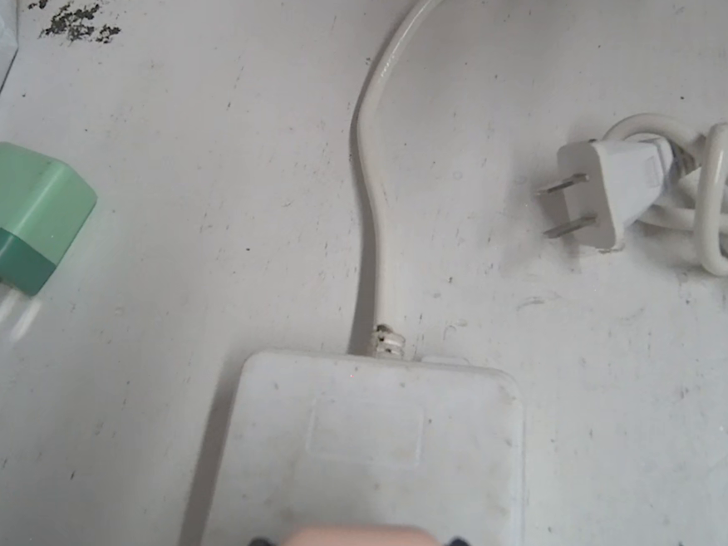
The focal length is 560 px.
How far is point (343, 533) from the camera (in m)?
0.080
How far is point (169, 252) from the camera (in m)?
0.218
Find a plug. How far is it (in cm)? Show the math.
Position in the image: (618, 174)
Edge pixels: (606, 141), (613, 249)
Span in pixels = sqrt((613 - 606)**2 + (249 - 141)**2) = 108 px
True span ~ 3.0 cm
Distance from the camera = focal length * true span / span in pixels = 560 * 3.0 / 108 = 15.6 cm
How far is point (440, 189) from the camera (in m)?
0.207
